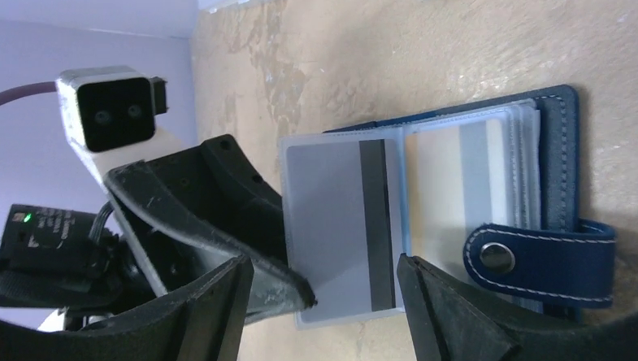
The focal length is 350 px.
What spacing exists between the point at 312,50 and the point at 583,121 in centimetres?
20.2

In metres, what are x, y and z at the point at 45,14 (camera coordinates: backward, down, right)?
(-0.703, -0.325, -0.534)

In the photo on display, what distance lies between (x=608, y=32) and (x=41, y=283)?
0.314 meters

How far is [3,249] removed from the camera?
0.217 meters

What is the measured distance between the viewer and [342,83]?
0.766 feet

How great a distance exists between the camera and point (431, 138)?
0.151 m

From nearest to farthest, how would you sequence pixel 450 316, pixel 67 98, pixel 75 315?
pixel 450 316, pixel 67 98, pixel 75 315

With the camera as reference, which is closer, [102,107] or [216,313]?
[216,313]

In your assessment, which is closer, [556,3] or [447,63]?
[556,3]

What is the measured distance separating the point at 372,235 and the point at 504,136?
0.248 ft

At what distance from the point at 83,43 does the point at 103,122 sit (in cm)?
74.1

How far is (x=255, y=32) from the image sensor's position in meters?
0.389

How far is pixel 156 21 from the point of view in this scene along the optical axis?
749 millimetres

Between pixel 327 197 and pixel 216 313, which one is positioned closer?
pixel 216 313

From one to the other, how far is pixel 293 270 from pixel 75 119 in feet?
0.476

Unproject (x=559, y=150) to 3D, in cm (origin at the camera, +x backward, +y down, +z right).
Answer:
(-10.9, -1.0, 7.6)

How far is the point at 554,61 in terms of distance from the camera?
0.369ft

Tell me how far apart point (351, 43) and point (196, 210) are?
0.140 metres

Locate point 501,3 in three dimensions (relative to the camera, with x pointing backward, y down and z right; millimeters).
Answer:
(-128, -66, 68)

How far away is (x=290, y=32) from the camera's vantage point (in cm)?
30.3

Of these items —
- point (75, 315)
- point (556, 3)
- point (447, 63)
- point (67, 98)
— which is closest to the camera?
point (556, 3)

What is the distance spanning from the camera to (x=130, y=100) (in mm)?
209

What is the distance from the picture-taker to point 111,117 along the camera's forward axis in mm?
204
